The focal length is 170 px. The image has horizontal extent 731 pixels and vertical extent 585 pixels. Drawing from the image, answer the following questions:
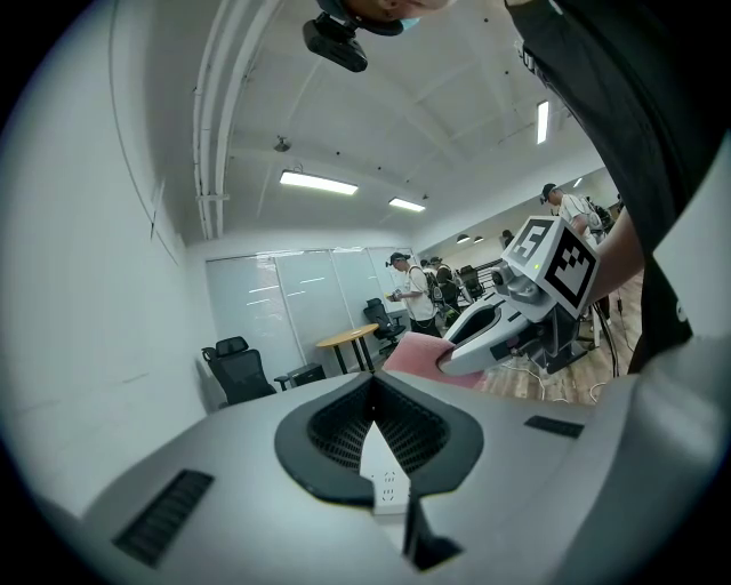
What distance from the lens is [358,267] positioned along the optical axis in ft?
12.592

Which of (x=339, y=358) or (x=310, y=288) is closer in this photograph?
(x=339, y=358)

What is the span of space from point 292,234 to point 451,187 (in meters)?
4.681

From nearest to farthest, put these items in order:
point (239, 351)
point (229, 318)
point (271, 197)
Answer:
point (239, 351)
point (229, 318)
point (271, 197)

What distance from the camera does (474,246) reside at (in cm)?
562.7

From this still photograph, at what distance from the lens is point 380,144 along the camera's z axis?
266.7cm

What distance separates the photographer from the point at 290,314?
266.0 cm

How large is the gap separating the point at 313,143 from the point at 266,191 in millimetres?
1168

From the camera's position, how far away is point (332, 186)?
7.446 ft

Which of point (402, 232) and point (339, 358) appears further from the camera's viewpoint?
point (402, 232)

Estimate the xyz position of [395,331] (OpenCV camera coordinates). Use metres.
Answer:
(0.581, 0.900, 3.567)

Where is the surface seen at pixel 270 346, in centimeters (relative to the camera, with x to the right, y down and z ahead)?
(-148.7, 86.7, 233.2)

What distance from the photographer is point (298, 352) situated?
8.484ft

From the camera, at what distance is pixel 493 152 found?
125.76 inches

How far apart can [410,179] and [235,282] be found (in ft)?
14.453

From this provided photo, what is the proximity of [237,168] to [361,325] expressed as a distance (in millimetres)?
3531

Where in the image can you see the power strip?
(383, 477)

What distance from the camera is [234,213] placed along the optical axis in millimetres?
2353
